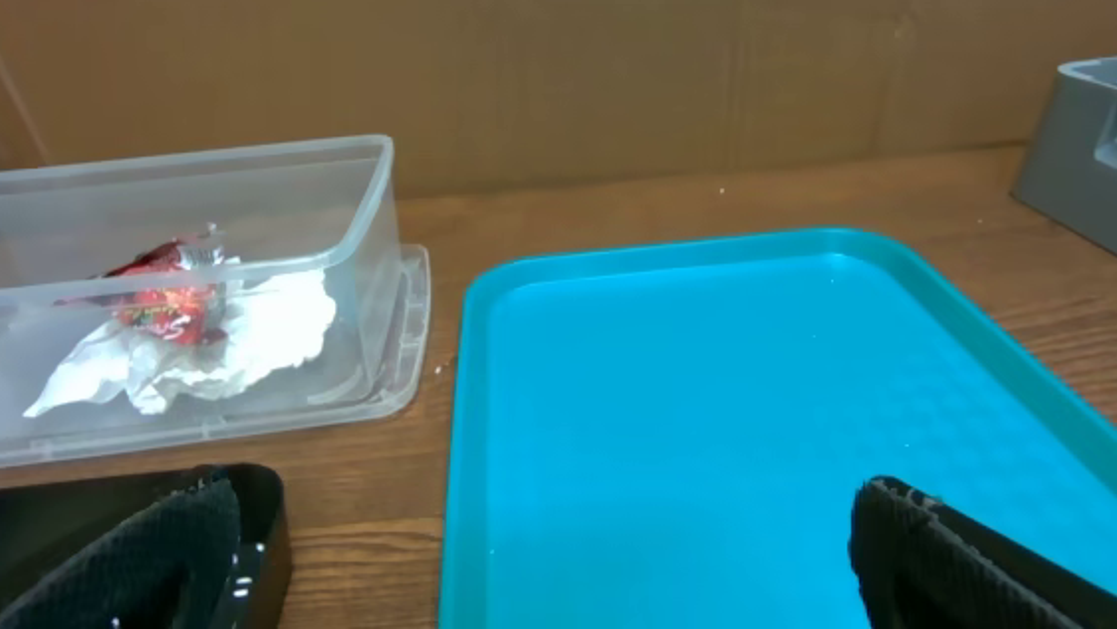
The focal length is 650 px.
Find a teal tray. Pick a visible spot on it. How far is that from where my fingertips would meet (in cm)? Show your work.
Where the fingertips would meet: pixel (542, 503), depth: about 9.5 cm
Teal tray: pixel (701, 379), depth: about 36.3 cm
Ahead = object depth - fingertip depth = 36.3 - 9.5 = 26.8 cm
Right of the fingertips: about 8.7 cm
Down from the fingertips: about 2.5 cm
Total distance = sqrt(ahead^2 + right^2 + down^2) = sqrt(26.8^2 + 8.7^2 + 2.5^2) = 28.3 cm
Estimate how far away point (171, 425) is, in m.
0.354
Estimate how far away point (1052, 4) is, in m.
0.556
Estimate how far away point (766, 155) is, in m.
0.615
